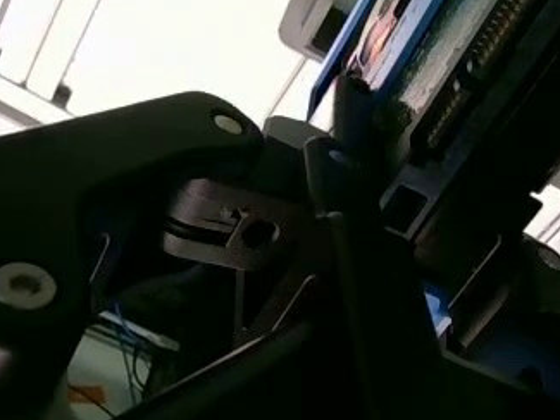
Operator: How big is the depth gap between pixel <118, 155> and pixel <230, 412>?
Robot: 26 mm
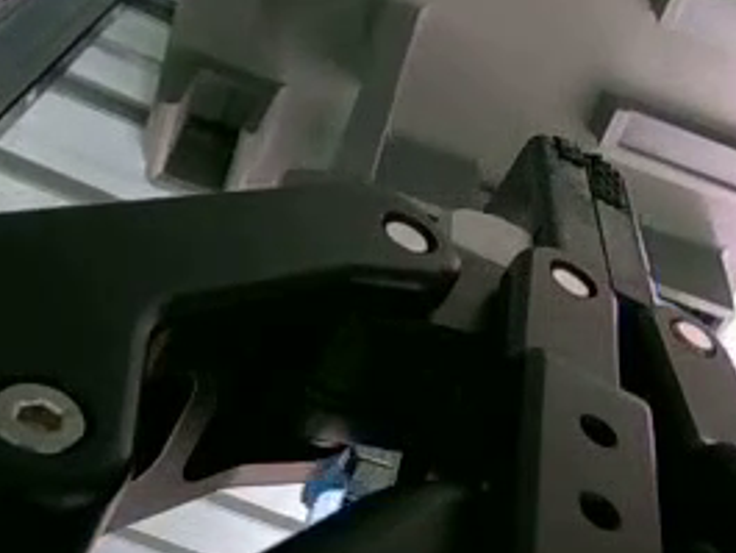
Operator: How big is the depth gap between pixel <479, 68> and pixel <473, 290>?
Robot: 231 mm
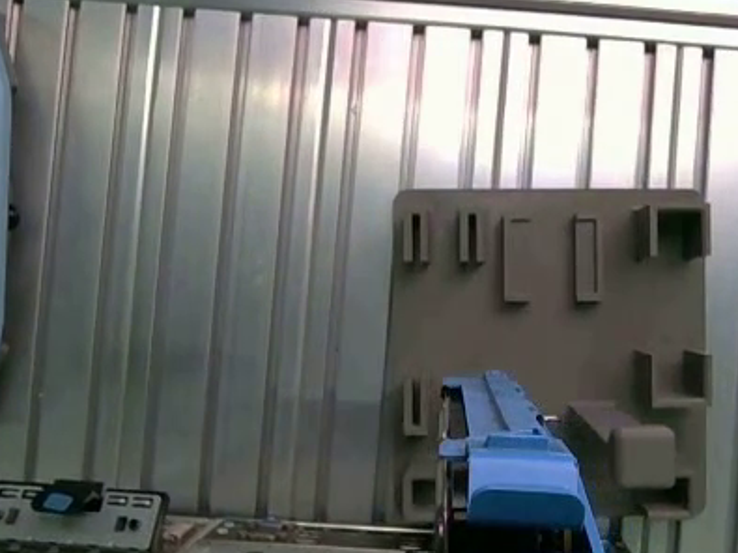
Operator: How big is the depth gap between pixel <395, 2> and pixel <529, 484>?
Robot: 395 mm
